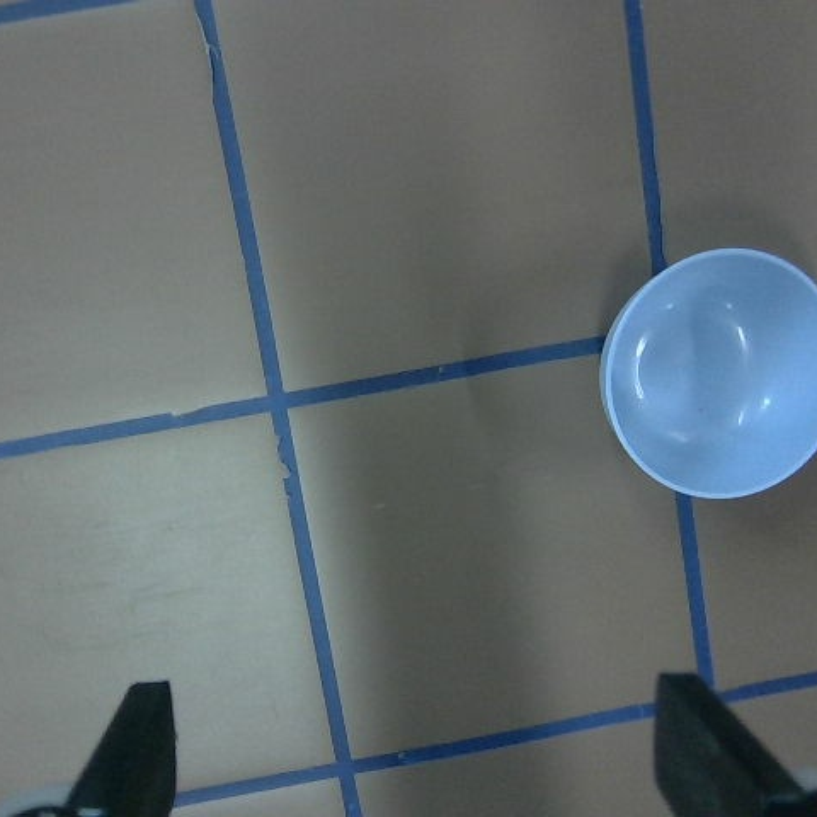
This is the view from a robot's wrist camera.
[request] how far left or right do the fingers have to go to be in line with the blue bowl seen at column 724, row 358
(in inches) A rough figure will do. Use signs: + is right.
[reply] +8
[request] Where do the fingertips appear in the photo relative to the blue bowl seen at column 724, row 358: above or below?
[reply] below
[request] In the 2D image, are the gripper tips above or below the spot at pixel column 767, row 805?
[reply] above
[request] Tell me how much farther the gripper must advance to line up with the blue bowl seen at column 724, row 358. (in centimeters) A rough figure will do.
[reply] 33
